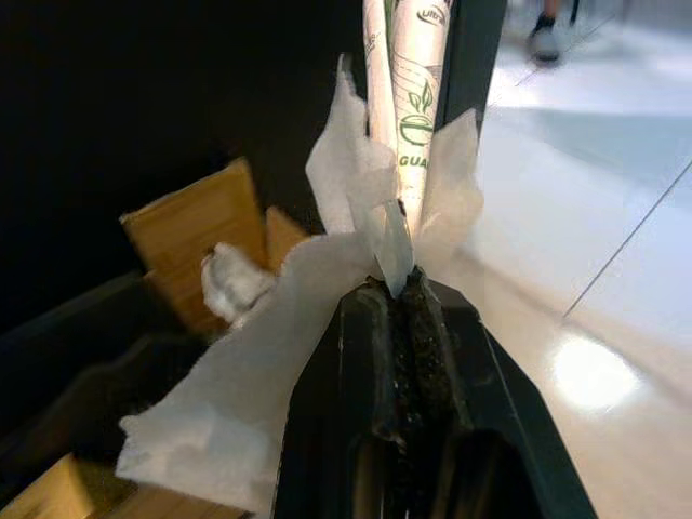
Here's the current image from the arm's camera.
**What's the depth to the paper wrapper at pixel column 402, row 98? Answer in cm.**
Maybe 11.2 centimeters.

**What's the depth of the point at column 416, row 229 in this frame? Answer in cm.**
Looks like 10.4 centimeters.

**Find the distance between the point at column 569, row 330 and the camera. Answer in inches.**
About 33.7 inches.

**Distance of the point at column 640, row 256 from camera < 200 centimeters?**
yes

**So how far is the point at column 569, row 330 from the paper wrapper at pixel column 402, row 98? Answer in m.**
Straight line: 0.877 meters.

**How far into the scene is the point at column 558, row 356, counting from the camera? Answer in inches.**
Its depth is about 32.6 inches.

